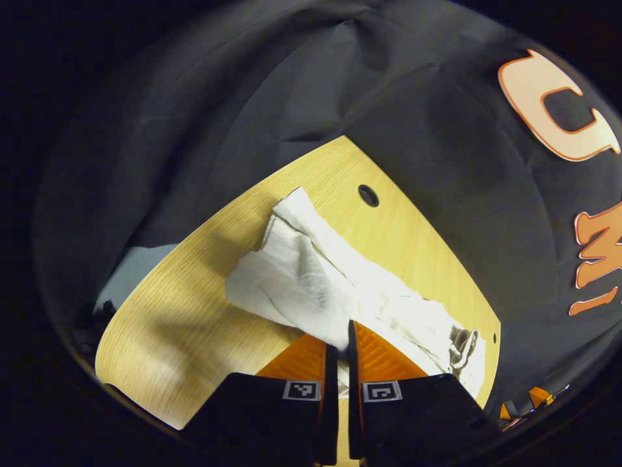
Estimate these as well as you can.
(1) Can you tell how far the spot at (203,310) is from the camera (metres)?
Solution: 0.171 m
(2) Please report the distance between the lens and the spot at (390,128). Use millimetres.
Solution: 387 mm
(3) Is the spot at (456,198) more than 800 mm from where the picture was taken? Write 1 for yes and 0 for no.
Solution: 0
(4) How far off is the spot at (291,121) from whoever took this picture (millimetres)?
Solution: 388 mm
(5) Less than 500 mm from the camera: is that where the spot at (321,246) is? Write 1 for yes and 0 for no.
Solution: 1
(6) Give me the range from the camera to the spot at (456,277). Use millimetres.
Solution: 469 mm
